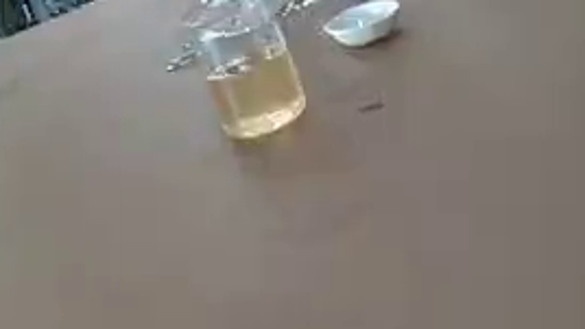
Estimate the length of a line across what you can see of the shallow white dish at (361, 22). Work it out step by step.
Actual size ~ 6.1 cm
Edges: (330, 35), (399, 12)
Size in the image = sqrt((399 - 330)**2 + (35 - 12)**2) = 73 px
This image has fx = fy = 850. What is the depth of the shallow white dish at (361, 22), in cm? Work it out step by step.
Depth = focal length * actual size / size in the image = 850 * 6.1 / 73 = 71.0 cm
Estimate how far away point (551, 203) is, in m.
0.41
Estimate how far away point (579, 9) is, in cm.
63.1
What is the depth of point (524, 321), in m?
0.34
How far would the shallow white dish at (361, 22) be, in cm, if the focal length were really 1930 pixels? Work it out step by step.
Depth = focal length * actual size / size in the image = 1930 * 6.1 / 73 = 161.3 cm
